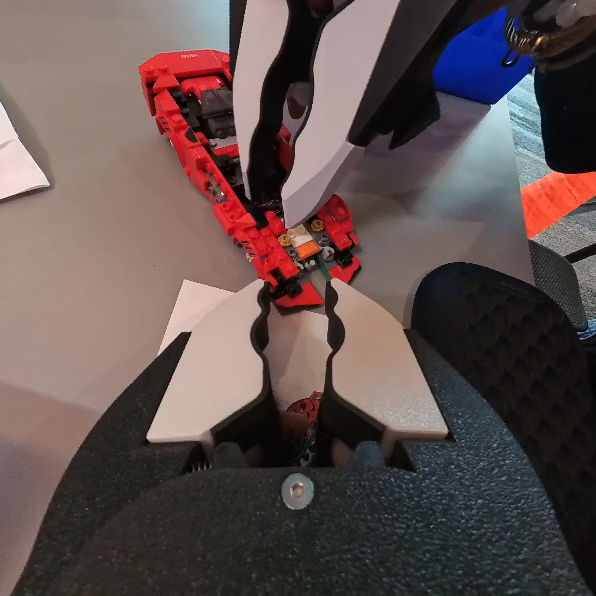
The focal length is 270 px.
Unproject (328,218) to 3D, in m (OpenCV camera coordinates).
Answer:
(0.018, -0.047, 0.163)

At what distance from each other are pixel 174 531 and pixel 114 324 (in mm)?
114

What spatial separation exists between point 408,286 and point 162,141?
190 mm

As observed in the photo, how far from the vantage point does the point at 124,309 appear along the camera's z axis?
13.6 centimetres

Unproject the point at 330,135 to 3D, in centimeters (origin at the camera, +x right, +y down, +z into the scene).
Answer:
(1.3, -6.5, 11.0)

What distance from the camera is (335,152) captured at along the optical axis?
0.112m

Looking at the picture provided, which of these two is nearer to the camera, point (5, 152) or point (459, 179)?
point (5, 152)

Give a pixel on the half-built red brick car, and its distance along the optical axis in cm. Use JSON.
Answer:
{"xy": [266, 243], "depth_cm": 14.8}

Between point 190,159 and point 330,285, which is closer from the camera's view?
point 330,285

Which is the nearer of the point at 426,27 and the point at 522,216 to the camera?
the point at 426,27

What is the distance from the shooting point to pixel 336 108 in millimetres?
106

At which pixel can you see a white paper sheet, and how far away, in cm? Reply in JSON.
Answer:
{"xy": [198, 299], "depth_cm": 14.7}

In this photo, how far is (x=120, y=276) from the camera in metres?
0.142

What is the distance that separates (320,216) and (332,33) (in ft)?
0.264

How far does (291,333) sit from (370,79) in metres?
0.116

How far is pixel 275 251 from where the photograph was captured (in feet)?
0.485

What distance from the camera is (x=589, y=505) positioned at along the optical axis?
0.473ft

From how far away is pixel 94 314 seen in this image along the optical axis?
5.19 inches

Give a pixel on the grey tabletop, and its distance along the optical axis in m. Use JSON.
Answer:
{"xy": [78, 257], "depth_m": 0.139}

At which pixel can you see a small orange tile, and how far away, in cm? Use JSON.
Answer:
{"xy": [307, 248], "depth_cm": 16.1}

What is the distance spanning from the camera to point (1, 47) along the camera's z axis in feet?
0.562
